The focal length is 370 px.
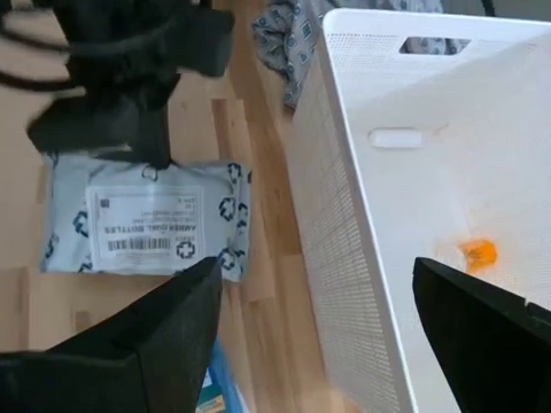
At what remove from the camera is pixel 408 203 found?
532 millimetres

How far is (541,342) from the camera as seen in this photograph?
0.192ft

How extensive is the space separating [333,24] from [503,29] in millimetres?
198

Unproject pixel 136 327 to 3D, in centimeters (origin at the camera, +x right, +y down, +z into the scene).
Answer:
(-2.5, 2.1, 6.6)

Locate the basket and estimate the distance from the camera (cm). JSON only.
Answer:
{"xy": [511, 150], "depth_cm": 46.9}

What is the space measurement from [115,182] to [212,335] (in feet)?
0.973

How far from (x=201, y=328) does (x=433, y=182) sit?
1.752ft

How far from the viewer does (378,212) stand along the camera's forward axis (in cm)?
51.7

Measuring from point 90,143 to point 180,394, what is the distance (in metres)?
0.179

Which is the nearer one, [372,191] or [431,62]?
[431,62]

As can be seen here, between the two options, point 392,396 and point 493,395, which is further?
point 392,396

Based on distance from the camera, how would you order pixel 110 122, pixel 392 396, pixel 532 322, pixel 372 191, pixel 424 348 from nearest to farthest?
pixel 532 322, pixel 110 122, pixel 392 396, pixel 424 348, pixel 372 191

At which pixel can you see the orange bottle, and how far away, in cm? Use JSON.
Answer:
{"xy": [476, 252], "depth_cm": 49.8}

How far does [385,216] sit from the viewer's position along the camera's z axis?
20.38 inches

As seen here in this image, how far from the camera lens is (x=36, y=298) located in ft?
1.310

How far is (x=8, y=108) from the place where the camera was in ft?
1.499

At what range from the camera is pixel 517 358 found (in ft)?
0.209

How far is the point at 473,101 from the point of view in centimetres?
50.0

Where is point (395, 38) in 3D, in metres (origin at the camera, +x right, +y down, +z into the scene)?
(0.121, -0.169, 0.370)
